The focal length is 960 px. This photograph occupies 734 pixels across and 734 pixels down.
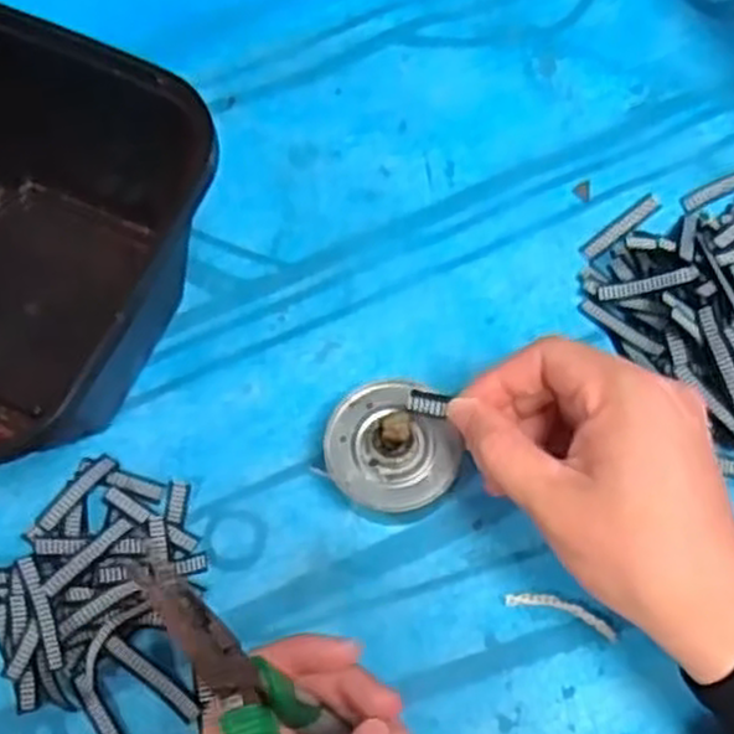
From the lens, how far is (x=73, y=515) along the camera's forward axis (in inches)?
17.36

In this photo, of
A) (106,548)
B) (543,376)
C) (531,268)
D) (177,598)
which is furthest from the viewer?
(531,268)

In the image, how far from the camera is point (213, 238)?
502 mm

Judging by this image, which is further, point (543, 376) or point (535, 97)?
point (535, 97)

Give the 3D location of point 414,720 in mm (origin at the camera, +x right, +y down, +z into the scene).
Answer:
(20, 152, 405)

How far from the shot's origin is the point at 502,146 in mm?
510

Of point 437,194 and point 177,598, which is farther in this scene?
point 437,194

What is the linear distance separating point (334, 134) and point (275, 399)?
5.91 inches

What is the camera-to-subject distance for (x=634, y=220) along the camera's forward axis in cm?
49.3

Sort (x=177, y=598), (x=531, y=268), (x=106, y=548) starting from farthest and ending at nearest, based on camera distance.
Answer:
(x=531, y=268) → (x=106, y=548) → (x=177, y=598)

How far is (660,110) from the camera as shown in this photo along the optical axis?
0.513 m

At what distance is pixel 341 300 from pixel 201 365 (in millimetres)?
76

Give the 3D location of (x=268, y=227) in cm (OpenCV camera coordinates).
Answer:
(-5.0, -7.1, 50.2)

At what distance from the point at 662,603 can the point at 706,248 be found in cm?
19.4

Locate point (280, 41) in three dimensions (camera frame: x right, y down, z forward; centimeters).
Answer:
(-4.6, -17.6, 54.0)

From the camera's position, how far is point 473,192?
500 millimetres

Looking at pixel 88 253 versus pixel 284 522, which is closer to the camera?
pixel 284 522

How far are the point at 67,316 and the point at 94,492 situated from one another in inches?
3.49

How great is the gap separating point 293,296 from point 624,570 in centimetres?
22.3

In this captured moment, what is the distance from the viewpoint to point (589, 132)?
511 mm

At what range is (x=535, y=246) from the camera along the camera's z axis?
1.609ft

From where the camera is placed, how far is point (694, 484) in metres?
0.344

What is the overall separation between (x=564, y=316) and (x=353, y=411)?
0.401ft
